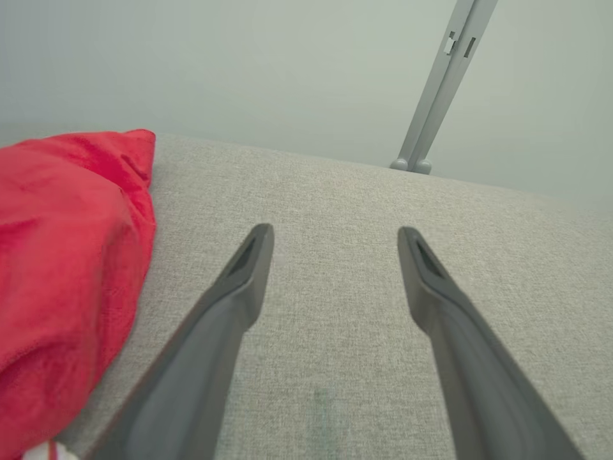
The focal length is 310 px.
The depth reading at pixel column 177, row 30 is 0.492 metres.
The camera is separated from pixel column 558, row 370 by 0.185 metres.
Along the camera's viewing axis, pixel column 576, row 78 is 0.543 metres out.
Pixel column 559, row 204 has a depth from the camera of 0.378 metres.
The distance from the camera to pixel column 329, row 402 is 0.157 metres.
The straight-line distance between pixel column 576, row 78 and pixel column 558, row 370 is 0.643 metres.
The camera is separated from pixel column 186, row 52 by 0.514 metres.
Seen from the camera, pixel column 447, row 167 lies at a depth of 0.683 metres.
